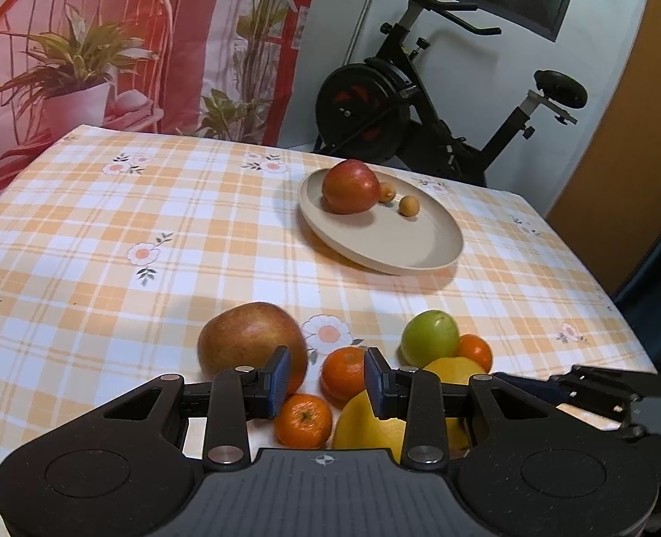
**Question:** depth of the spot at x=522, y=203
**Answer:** 62.6 centimeters

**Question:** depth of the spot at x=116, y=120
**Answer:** 52.6 centimeters

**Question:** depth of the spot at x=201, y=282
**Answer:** 26.9 centimeters

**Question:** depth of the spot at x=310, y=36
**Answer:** 126.2 centimeters

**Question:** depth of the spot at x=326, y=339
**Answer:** 26.0 centimeters

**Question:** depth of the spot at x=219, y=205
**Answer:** 35.0 centimeters

